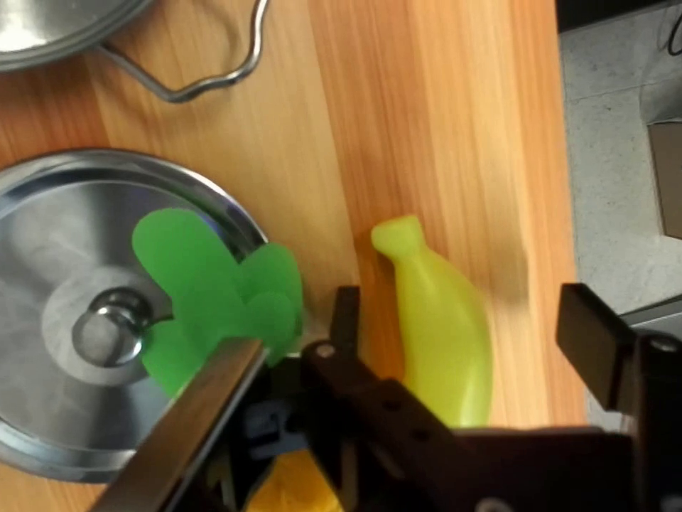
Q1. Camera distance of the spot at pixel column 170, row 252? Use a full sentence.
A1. The spot at pixel column 170, row 252 is at a depth of 14.5 centimetres.

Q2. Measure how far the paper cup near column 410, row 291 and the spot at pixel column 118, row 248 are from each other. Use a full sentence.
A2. I can't spot any paper cup.

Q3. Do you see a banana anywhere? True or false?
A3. true

